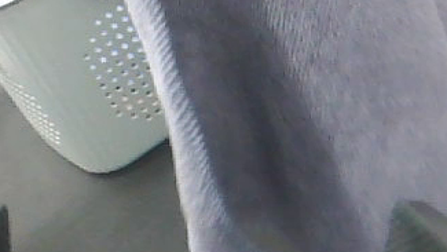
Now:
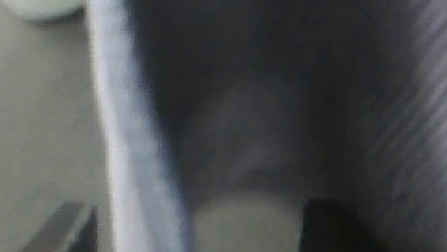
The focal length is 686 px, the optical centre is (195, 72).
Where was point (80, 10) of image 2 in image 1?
[135, 162]
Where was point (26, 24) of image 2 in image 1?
[93, 178]
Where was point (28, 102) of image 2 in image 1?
[103, 237]
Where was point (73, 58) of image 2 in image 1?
[135, 199]
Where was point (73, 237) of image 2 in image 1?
on the gripper
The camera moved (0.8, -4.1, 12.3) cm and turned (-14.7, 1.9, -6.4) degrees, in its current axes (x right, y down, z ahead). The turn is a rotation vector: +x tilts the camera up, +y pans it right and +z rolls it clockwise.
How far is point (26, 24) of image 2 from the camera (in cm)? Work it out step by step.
In image 1: (93, 178)
Lens distortion: small
With the camera's turn undone = (93, 178) rotated by (14.7, -1.9, 6.4) degrees = (69, -12)
Parallax in x = 69 − 26 = 43 px
Pixels from centre = 69 − 195 = -126 px
Depth = (focal length × move right − pixels from centre × move ahead) / parallax = (686 × 0.8 − (-126) × 12.3) / 43 = (548.8 − (-1549.8)) / 43 = 2098.6 / 43 = 48.8 cm
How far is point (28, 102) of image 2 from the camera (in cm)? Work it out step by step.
In image 1: (103, 237)
Lens distortion: small
With the camera's turn undone = (103, 237) rotated by (14.7, -1.9, 6.4) degrees = (75, 46)
Parallax in y = 46 − 102 = -56 px
Pixels from centre = 46 − 72 = -26 px
Depth = (focal length × move down − pixels from centre × move ahead) / parallax = (686 × (-4.1) − (-26) × 12.3) / (-56) = (-2812.6 − (-319.8)) / (-56) = -2492.8 / (-56) = 44.5 cm
